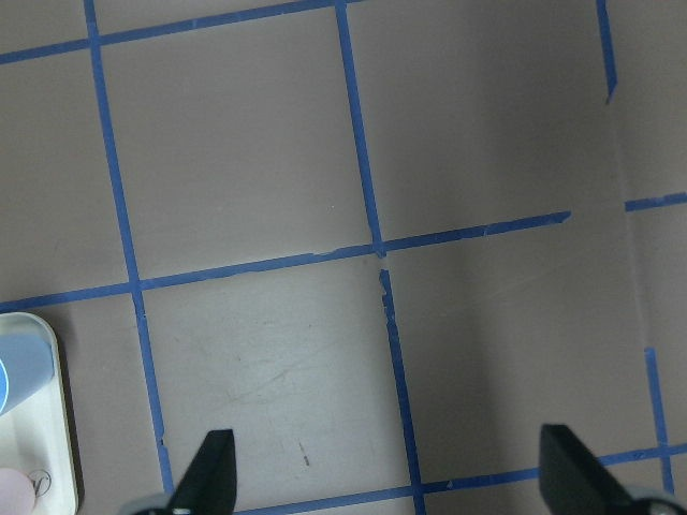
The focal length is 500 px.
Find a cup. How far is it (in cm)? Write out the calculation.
Location: (27, 367)
Endpoints: (27, 334), (27, 398)
Apparent size = 398 - 334 = 64 px
Physical size ≈ 6.0 cm
Depth = focal length * physical size / apparent size = 500 * 6.0 / 64 = 46.9 cm
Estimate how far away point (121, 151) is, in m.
0.477
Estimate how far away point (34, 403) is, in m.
0.477
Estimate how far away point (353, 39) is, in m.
0.470
